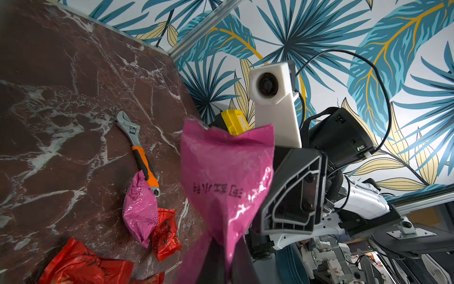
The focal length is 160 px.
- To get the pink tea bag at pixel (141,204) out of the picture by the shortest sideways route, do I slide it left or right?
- left
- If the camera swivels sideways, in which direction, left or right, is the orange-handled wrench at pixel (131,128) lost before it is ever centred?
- right
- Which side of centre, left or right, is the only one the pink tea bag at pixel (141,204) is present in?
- left
